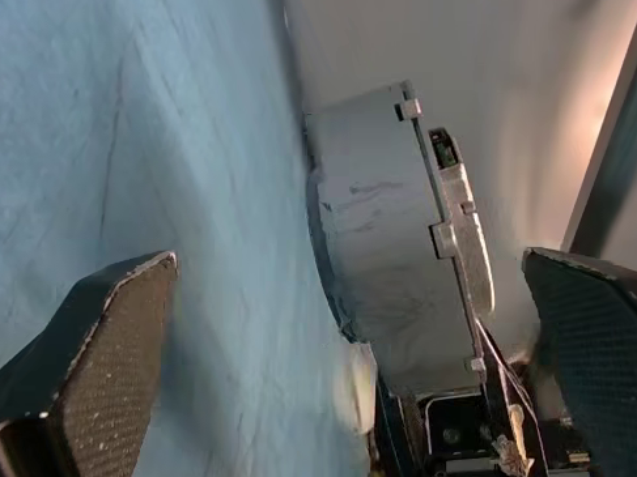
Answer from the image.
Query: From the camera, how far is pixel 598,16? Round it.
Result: About 55 centimeters from the camera.
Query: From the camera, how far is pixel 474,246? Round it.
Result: About 11 centimeters from the camera.
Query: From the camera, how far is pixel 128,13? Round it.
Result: About 17 centimeters from the camera.
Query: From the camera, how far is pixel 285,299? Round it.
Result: About 46 centimeters from the camera.
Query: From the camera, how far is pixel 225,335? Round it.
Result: About 26 centimeters from the camera.
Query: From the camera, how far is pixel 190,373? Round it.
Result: About 20 centimeters from the camera.
